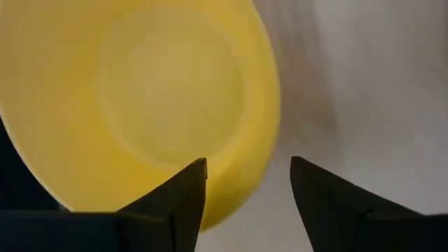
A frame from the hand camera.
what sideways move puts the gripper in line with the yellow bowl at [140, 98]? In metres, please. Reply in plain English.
The TCP must translate sideways to align with the yellow bowl at [140, 98], by 0.061 m to the left.
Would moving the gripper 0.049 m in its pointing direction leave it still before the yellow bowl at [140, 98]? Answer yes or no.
no
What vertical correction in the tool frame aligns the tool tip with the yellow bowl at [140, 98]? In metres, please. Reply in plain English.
In the gripper's frame, the yellow bowl at [140, 98] sits relative to its pointing line, up or down, at 0.024 m up.
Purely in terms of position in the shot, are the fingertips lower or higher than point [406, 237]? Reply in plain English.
The fingertips are higher in the shot.
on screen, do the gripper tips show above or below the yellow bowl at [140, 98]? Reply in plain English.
The gripper tips appear below the yellow bowl at [140, 98] in the photo.
